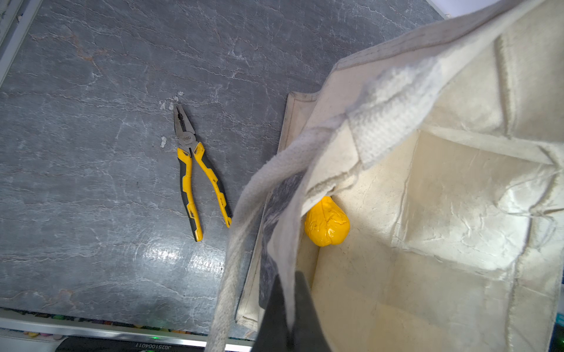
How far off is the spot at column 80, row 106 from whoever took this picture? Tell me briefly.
Looks like 9.6 in.
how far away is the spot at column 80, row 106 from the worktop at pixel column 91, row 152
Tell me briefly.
About 2.1 in apart.
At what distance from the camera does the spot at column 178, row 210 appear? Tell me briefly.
The depth is 11.0 in.
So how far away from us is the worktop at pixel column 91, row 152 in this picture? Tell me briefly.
The worktop at pixel column 91, row 152 sits about 9.7 in away.
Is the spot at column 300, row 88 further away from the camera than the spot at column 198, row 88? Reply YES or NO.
YES
